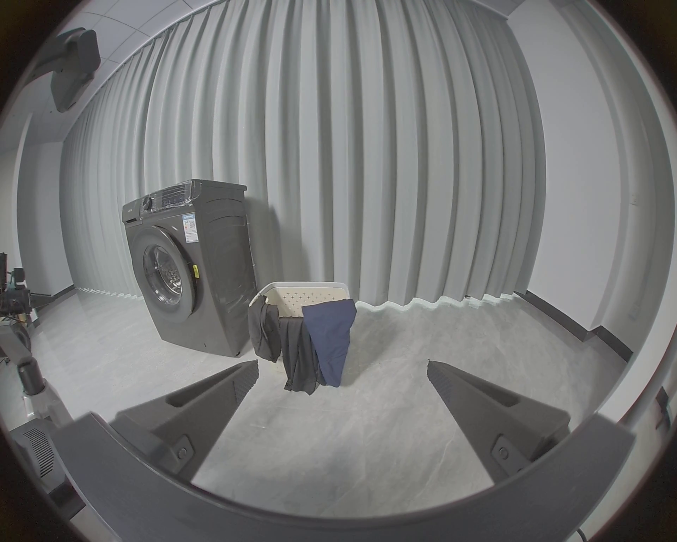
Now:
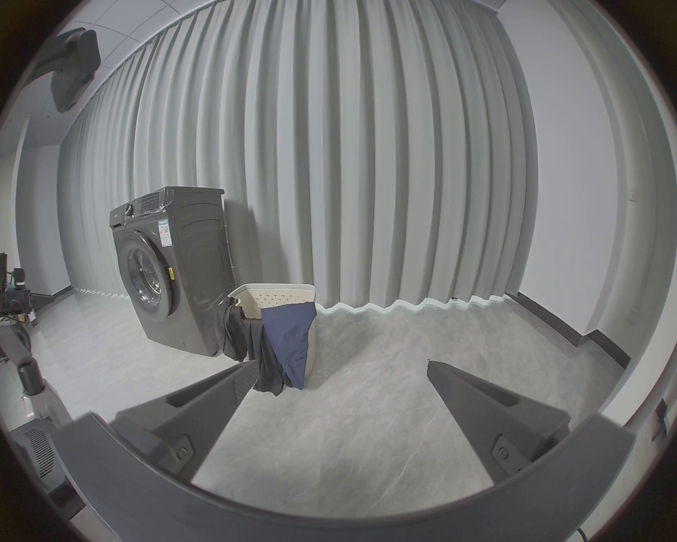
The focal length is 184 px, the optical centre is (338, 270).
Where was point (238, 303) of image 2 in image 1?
[267, 301]
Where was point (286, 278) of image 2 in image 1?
[307, 277]
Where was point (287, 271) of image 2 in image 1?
[308, 270]
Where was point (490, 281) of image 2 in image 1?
[501, 279]
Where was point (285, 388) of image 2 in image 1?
[317, 387]
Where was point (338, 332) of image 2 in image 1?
[362, 330]
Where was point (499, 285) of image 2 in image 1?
[509, 284]
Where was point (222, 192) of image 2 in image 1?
[245, 188]
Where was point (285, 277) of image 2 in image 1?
[306, 275]
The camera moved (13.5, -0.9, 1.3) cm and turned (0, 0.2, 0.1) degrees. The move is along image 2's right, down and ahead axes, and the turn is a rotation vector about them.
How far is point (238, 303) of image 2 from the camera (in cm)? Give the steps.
Same point in image 1: (267, 301)
Lens distortion: too large to triangulate
Depth ≈ 77.7 cm
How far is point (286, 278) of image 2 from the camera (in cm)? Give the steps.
Same point in image 1: (307, 277)
Lens distortion: small
Without the rotation = (307, 277) rotated by (0, -0.2, -0.1) degrees = (306, 277)
Parallax in x = 306 - 286 = 20 px
Pixels from centre = 306 - 338 = -32 px
Depth = (focal length * move right - pixels from centre * move ahead) / parallax = (184 * 13.5 - (-32) * 1.3) / 20 = (2484 - (-41.6)) / 20 = 2525.6 / 20 = 126.3 cm
